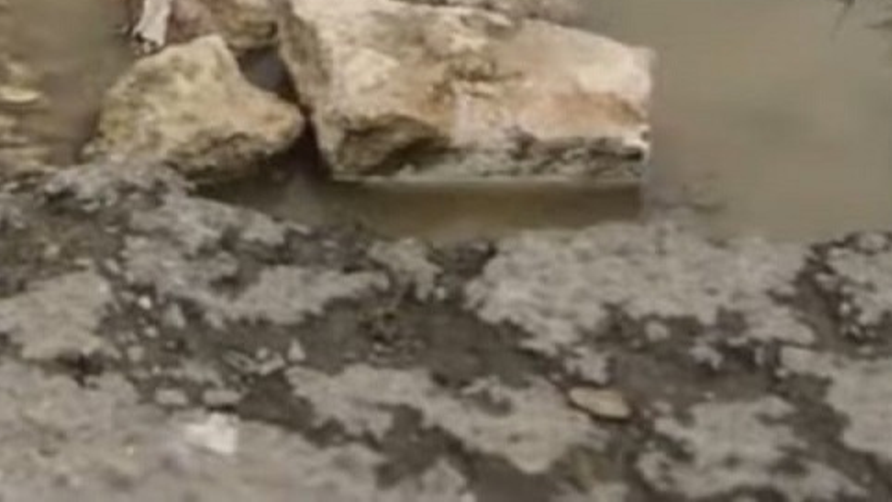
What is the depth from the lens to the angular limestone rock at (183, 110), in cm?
237.5
